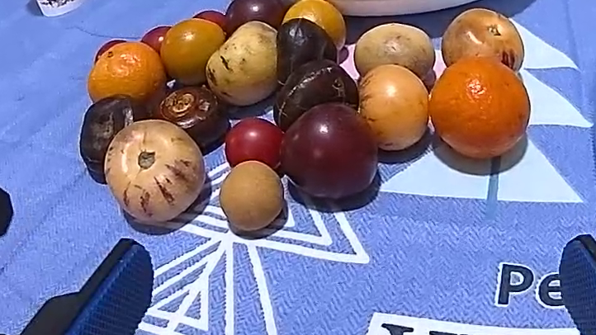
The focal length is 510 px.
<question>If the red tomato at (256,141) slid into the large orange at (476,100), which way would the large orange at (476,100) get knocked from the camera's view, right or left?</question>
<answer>right</answer>
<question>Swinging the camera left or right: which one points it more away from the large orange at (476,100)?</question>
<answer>left</answer>
